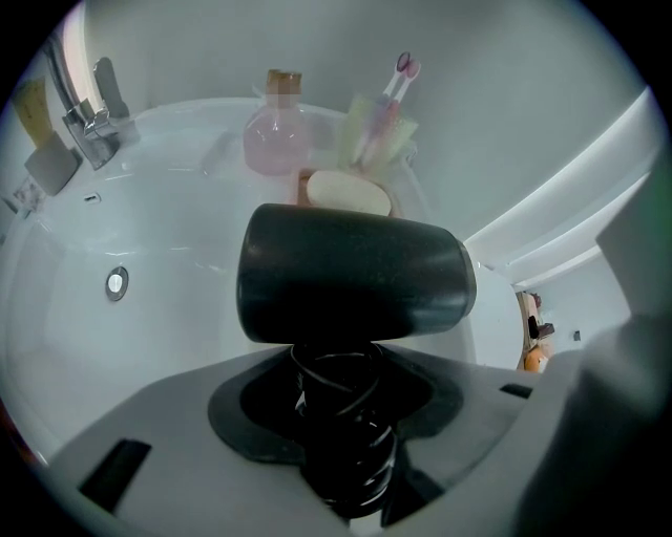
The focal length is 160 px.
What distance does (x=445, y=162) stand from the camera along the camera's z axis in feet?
1.179

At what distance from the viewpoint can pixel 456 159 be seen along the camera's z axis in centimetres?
34.5
